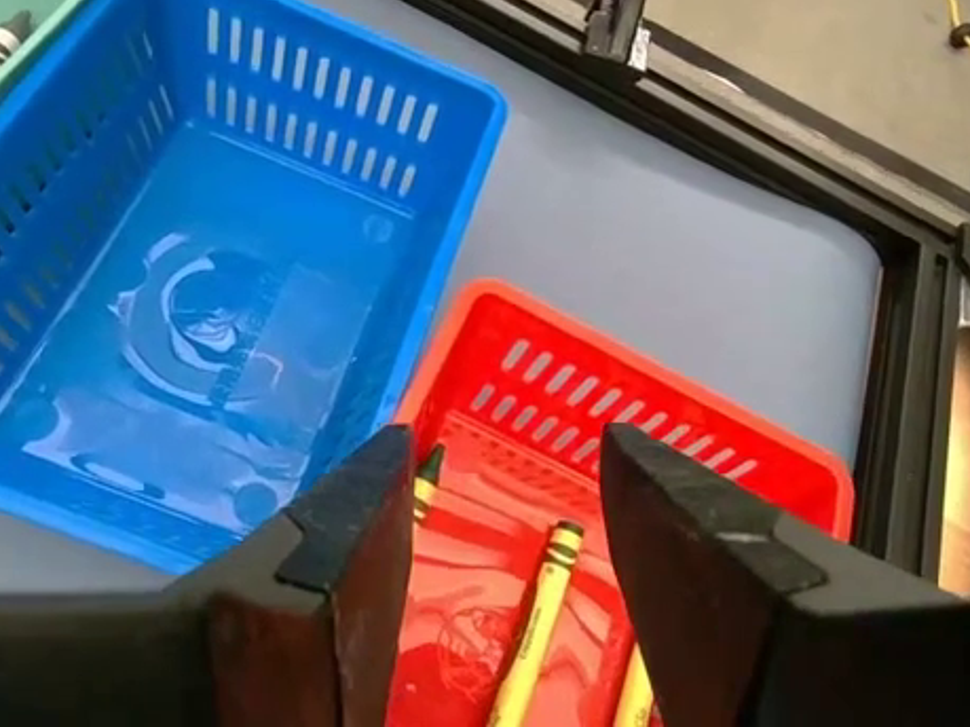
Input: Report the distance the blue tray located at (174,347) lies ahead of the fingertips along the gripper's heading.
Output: Approx. 9.5 cm.
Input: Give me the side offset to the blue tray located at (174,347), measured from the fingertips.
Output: 9.2 cm left.
